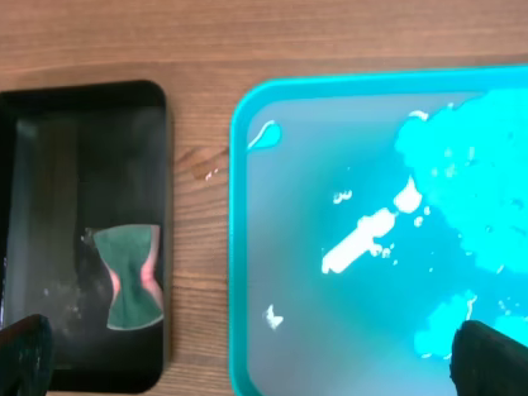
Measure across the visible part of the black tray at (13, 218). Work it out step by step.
Physical size ≈ 27.4 cm
Opposite edges: (65, 391), (68, 86)
Size in pixels = √((68 − 65)² + (391 − 86)²) = 305 px
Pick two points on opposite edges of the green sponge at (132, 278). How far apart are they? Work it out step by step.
Physical size ≈ 8.9 cm
Opposite edges: (123, 226), (142, 328)
Size in pixels = √((142 − 123)² + (328 − 226)²) = 104 px
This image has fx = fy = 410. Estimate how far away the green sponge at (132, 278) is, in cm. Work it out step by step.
Depth = focal length × physical size / size in pixels = 410 × 8.9 / 104 = 35.1 cm
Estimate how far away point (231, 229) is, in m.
0.366
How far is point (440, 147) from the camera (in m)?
0.367
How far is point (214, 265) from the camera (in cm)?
37.9
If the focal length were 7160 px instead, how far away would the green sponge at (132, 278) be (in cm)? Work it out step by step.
Depth = focal length × physical size / size in pixels = 7160 × 8.9 / 104 = 612.7 cm
